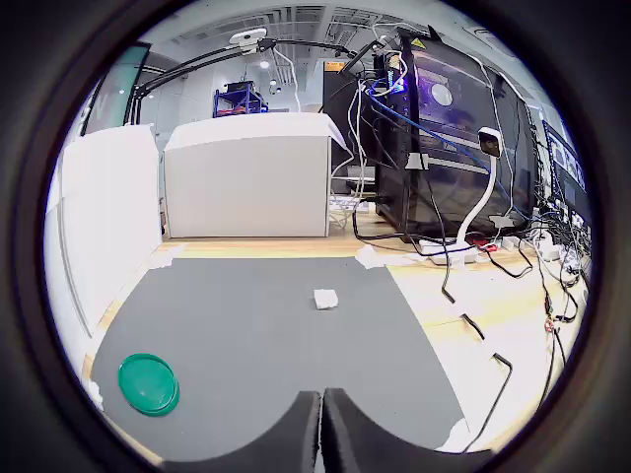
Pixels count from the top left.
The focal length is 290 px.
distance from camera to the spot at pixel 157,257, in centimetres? about 43.1 cm
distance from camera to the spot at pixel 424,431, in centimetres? about 14.2 cm
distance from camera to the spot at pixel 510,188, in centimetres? about 48.9 cm
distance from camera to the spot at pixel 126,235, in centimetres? about 34.9 cm
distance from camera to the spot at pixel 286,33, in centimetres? about 325.7 cm
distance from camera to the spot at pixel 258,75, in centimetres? about 448.9 cm
